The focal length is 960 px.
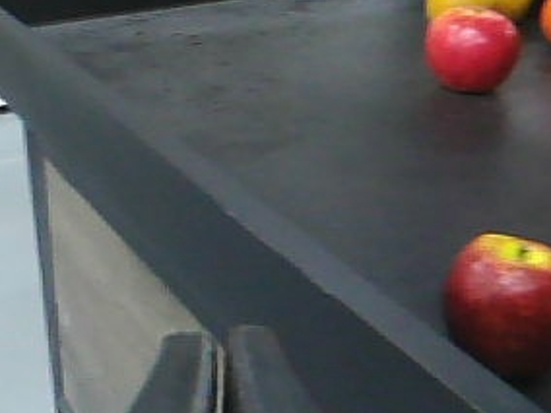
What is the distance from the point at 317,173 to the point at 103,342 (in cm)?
48.5

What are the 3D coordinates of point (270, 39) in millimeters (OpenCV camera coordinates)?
(-7, -216, 1236)

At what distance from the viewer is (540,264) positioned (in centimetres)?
56.2

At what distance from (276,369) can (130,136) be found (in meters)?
0.68

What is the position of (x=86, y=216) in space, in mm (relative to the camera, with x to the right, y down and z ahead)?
(-229, 12, 1151)

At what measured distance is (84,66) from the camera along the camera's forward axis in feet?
3.69

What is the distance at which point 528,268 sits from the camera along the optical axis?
1.834 ft

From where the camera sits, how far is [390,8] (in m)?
1.37

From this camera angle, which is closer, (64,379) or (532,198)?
(532,198)

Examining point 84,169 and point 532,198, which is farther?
point 84,169

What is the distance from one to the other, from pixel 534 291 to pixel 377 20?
82.8 centimetres

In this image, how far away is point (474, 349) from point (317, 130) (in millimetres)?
418

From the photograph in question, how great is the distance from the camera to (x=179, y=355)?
0.360 ft

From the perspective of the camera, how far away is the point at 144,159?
2.487ft

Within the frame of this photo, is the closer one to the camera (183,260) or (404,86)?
(183,260)

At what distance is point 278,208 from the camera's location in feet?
2.61

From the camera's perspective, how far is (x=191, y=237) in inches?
28.03

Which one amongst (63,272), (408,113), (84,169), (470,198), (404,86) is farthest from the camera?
(63,272)

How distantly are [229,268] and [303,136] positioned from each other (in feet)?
1.00

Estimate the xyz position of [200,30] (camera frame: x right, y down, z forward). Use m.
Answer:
(-0.101, -0.238, 1.279)

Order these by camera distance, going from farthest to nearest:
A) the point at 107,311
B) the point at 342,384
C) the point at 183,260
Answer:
the point at 107,311, the point at 183,260, the point at 342,384

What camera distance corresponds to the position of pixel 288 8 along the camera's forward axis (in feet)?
4.51

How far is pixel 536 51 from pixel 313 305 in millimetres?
733
